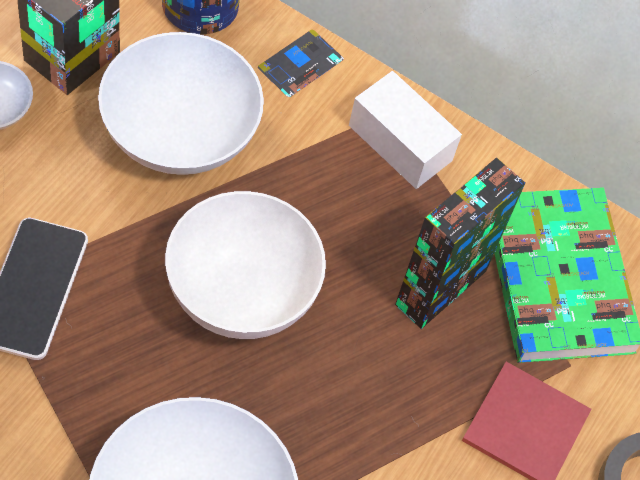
what is distance of pixel (273, 79) to the camera
164 cm

How much distance separates the camera from the block located at (404, 129)?
156 cm

Where along the depth axis is the book located at (565, 278), counting from the camera?
153 cm

Relative to the camera, is pixel (450, 87) nearer than the phone located at (37, 285)?
no

What's the depth of the bowl located at (180, 102) in this frame?
161 cm

Please verify whether the lens is less than 100 cm from pixel (410, 156).
no

